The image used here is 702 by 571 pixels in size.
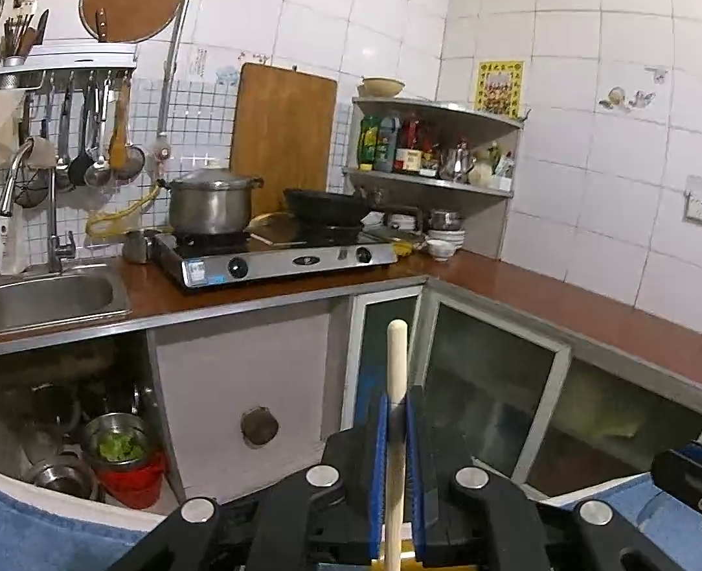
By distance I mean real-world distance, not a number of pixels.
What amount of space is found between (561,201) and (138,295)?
155.9 cm

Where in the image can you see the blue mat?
[8,550]

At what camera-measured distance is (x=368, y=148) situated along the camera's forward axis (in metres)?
1.678

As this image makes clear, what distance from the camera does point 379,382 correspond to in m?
1.389

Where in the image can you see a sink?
(40, 297)

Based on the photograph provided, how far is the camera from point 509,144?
1.615 meters

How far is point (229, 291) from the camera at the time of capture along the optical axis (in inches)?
38.84

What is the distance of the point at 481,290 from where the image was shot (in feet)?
4.048

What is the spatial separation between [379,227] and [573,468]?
1.139 m

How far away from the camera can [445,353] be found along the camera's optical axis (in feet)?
4.437

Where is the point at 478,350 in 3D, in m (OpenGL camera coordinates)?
(0.413, -0.210, -1.242)

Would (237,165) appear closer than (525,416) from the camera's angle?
No

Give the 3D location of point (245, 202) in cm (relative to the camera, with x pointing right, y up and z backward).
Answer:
(-29.7, 23.0, -107.5)

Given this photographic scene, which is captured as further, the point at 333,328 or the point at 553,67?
the point at 553,67

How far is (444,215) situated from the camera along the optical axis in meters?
1.772

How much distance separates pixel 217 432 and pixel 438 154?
1399 mm

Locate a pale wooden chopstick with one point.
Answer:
(393, 537)

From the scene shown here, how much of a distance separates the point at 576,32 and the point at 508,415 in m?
1.598

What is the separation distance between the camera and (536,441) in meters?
1.067

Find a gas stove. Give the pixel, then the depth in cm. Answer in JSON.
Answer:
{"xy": [273, 262], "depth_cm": 104.7}
